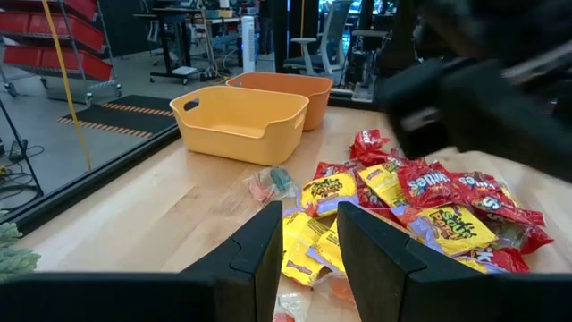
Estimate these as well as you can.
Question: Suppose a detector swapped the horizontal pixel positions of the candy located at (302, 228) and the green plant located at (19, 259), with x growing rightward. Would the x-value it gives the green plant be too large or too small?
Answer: too large

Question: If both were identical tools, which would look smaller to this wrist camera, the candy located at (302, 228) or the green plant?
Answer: the candy

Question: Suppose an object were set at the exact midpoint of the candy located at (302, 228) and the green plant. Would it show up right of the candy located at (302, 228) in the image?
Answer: no

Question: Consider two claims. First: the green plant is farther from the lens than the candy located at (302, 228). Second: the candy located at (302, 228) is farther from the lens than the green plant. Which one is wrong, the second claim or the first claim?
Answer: the first claim

